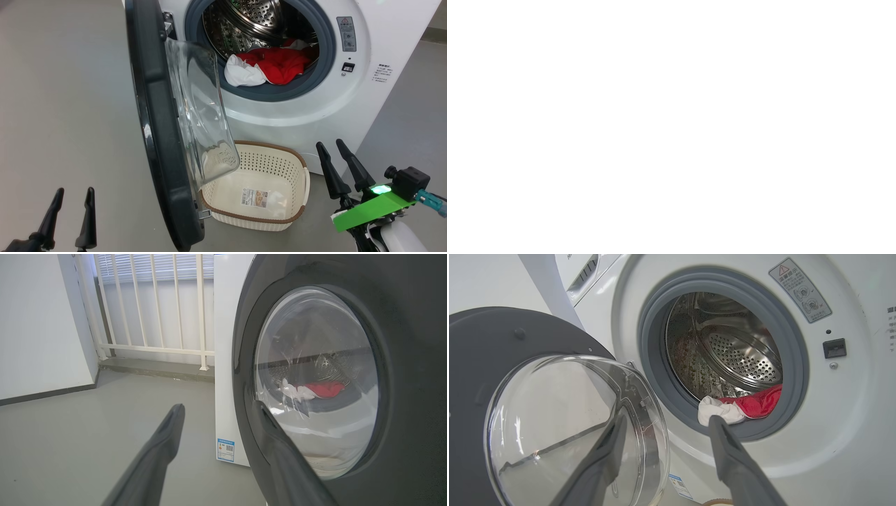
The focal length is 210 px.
The scene depth at the steel drum at (741, 354) is 26.5 inches.
In this image, the depth of the point at (845, 346) is roughly 9.6 inches.
The straight-line distance between the steel drum at (741, 354) and the grey gasket at (652, 375) is 13.3 inches.
Measured from the camera, the grey gasket at (652, 375) is 18.6 inches away.
